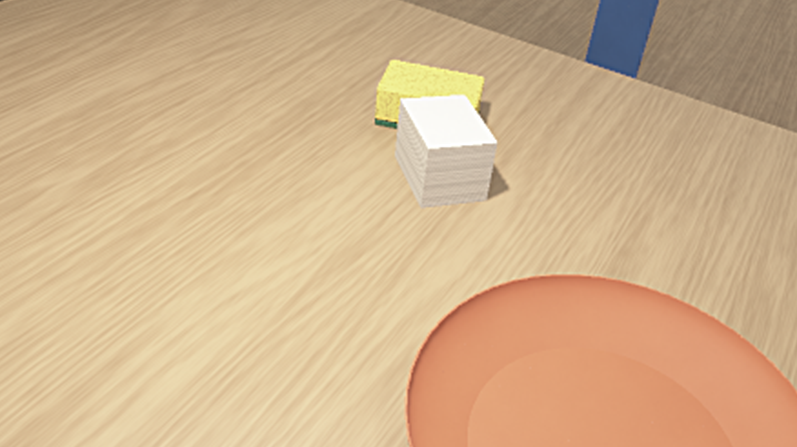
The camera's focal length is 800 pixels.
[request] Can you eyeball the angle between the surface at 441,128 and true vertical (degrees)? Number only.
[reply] 90
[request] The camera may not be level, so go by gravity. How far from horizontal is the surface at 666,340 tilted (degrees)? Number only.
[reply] 31
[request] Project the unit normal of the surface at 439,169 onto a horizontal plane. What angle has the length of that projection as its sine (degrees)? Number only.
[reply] 90
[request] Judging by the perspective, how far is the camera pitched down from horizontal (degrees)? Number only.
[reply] 38
